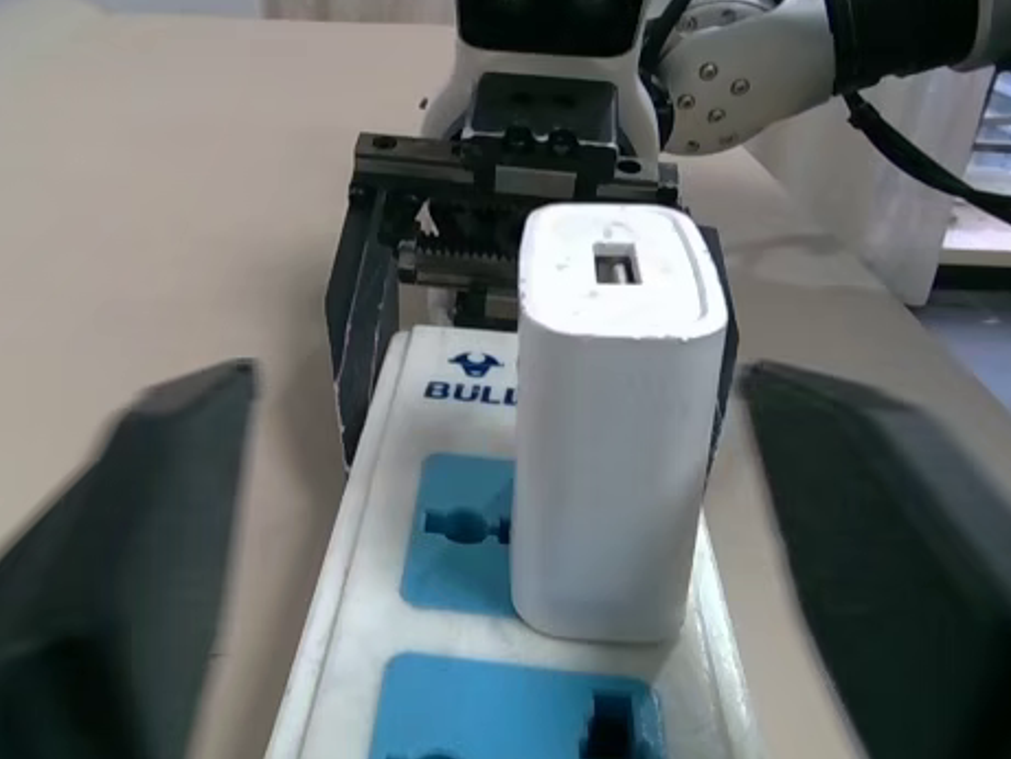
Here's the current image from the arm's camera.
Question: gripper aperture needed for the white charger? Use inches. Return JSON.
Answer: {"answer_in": 0.9}

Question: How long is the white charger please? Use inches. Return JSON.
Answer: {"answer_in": 2.4}

